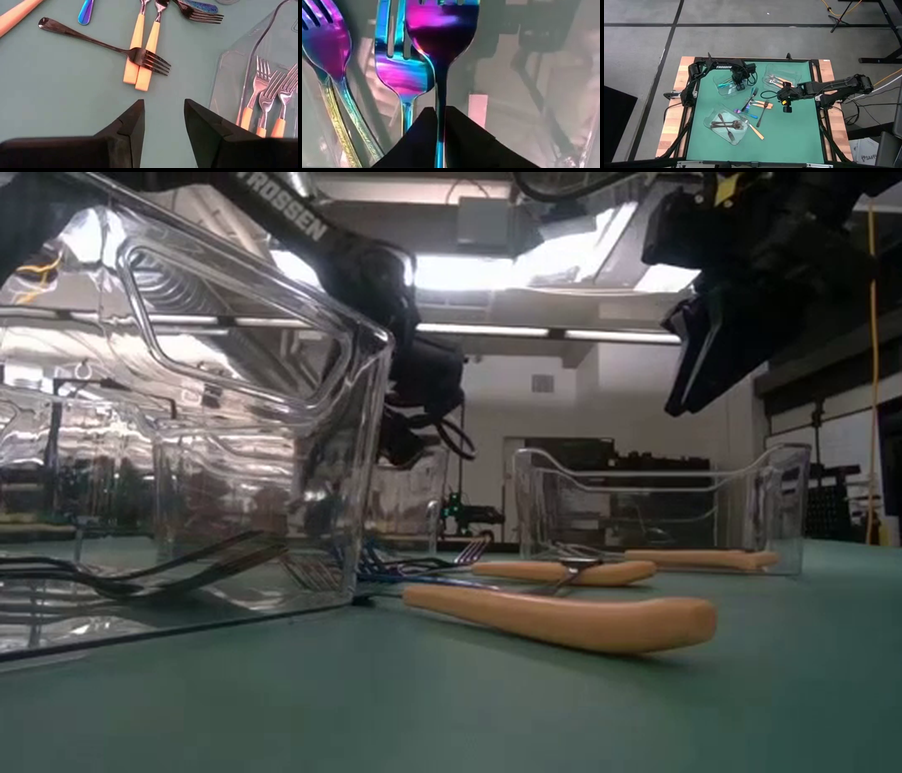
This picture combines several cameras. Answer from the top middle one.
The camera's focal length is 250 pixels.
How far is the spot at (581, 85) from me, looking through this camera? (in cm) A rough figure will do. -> 12 cm
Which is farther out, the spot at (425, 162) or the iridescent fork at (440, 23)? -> the iridescent fork at (440, 23)
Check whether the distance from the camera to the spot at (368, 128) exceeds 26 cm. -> no
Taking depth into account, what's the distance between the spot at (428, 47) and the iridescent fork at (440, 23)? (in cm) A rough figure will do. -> 1 cm
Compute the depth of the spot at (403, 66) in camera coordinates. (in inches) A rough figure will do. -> 4 in
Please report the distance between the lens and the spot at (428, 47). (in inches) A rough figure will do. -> 4 in
